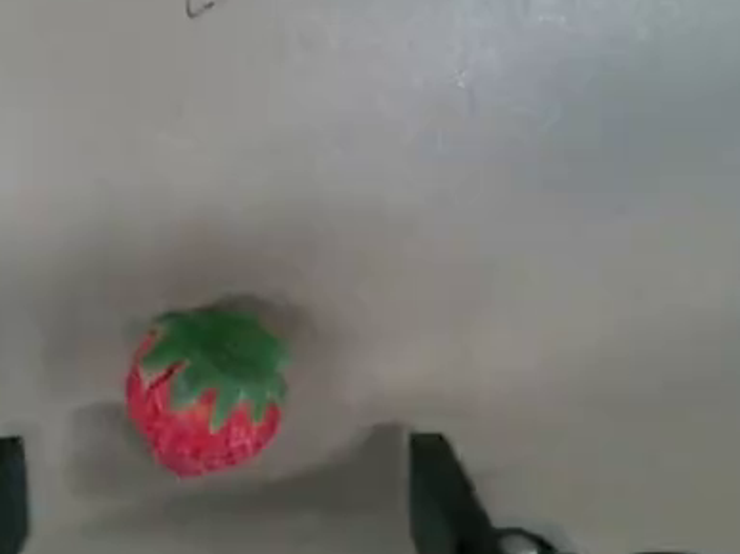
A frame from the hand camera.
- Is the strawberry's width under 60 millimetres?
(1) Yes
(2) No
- (1)
